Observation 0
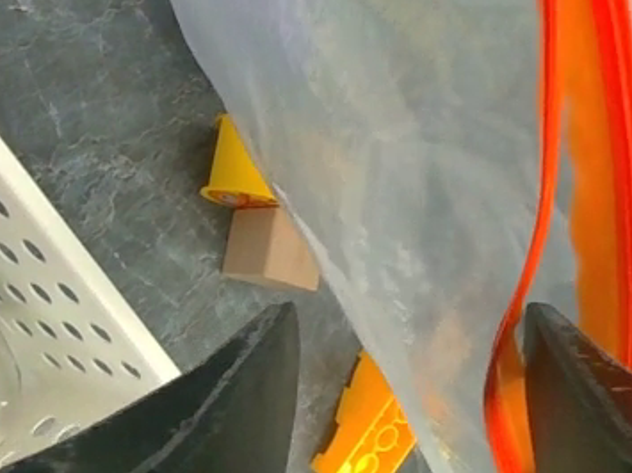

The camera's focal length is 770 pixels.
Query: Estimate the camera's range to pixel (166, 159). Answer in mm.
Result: ~321 millimeters
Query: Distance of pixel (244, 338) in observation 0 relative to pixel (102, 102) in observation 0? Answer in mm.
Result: ~201 millimeters
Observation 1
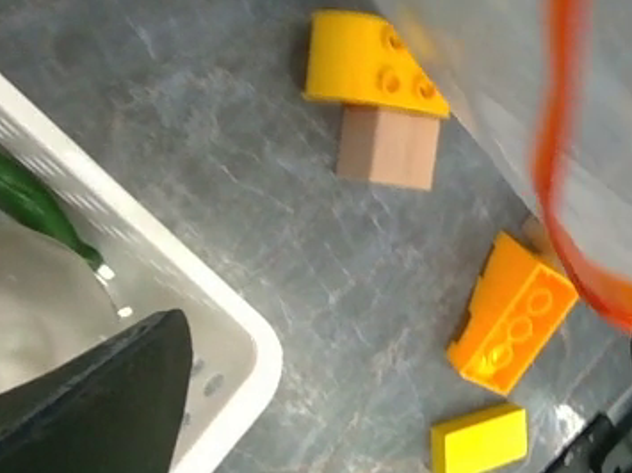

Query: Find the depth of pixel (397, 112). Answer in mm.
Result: ~303 millimeters
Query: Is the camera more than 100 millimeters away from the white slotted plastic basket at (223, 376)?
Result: yes
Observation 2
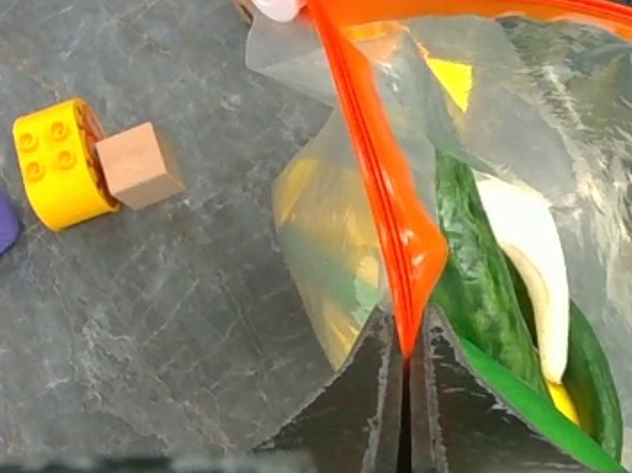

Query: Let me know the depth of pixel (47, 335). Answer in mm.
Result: ~413 millimeters
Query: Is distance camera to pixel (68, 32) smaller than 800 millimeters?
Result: yes
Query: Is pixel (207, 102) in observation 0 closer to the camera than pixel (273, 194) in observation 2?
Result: yes
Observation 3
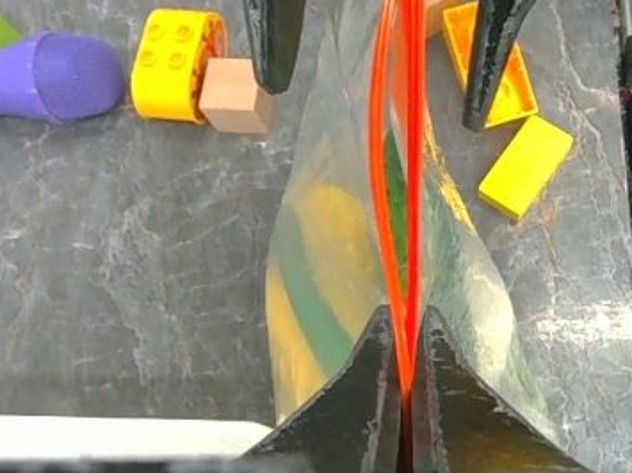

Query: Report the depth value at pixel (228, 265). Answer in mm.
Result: ~411 millimeters
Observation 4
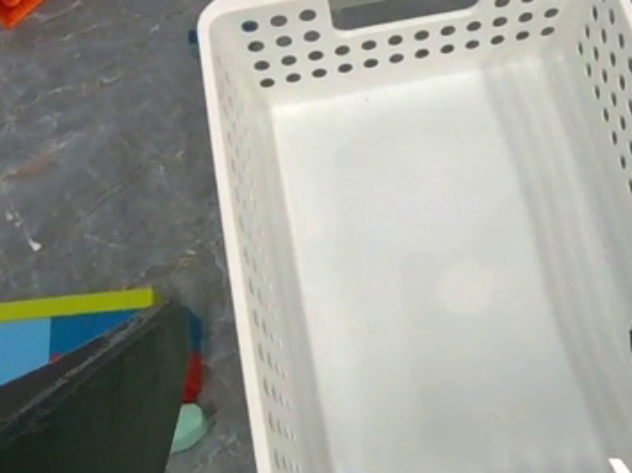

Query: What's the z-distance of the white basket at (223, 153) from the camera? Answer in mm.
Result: ~350 millimeters
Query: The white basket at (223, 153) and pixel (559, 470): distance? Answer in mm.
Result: ~216 millimeters
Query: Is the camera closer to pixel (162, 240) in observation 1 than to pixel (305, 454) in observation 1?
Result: yes
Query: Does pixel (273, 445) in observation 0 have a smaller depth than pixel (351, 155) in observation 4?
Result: yes
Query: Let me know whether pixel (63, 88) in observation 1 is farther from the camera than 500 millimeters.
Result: no
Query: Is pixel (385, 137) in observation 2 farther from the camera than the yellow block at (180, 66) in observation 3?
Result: no
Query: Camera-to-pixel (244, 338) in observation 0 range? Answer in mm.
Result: ~126 millimeters
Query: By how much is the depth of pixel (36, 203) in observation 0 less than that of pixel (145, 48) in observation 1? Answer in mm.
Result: 87 millimeters
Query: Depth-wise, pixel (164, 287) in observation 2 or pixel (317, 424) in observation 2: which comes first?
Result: pixel (317, 424) in observation 2
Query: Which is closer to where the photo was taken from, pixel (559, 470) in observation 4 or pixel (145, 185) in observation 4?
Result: pixel (559, 470) in observation 4
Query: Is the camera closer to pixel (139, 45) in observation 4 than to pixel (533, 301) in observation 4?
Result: no
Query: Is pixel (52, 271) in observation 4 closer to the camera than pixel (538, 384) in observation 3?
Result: no
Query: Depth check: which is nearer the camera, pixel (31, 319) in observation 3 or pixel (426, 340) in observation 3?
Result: pixel (426, 340) in observation 3
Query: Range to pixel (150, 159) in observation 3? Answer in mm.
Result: ~440 millimeters
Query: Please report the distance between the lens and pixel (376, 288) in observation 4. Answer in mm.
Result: ~402 millimeters
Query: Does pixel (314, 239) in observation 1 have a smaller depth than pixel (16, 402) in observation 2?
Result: yes
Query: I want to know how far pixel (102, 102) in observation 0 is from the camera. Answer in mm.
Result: ~303 millimeters
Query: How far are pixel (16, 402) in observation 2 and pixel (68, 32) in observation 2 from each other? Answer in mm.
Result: ~205 millimeters
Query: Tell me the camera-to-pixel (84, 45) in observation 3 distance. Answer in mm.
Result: ~427 millimeters
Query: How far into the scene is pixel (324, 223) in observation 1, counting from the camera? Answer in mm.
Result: ~329 millimeters
